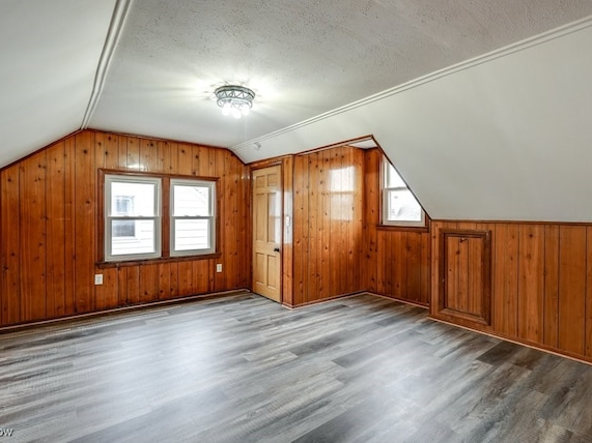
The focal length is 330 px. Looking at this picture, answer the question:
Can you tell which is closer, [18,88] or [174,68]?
[18,88]

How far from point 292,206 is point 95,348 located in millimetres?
2745

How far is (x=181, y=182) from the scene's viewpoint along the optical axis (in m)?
4.78

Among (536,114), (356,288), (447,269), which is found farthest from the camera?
(356,288)

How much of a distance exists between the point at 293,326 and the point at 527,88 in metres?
3.02

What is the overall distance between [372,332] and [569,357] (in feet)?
5.65

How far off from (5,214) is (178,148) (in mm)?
2145

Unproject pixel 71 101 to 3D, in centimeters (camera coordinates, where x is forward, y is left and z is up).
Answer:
(269, 187, 100)

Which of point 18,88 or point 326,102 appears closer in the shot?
point 18,88

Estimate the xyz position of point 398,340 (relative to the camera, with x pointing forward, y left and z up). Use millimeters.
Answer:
(3384, -1042, -1210)

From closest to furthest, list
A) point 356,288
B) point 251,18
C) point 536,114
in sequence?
point 251,18, point 536,114, point 356,288

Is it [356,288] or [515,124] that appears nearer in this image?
[515,124]

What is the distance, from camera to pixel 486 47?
2.04 m

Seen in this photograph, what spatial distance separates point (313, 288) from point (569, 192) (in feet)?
10.00

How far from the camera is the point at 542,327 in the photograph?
10.6 feet

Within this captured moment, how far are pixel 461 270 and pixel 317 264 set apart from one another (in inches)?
73.1

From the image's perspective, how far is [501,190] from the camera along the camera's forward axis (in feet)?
10.3

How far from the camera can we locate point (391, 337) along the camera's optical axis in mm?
3439

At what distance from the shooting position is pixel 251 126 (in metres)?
3.99

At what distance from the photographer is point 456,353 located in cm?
308

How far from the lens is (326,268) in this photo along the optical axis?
4.90 m

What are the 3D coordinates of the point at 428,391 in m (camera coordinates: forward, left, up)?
(2.42, -0.96, -1.24)

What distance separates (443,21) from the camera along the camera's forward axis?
5.87 ft
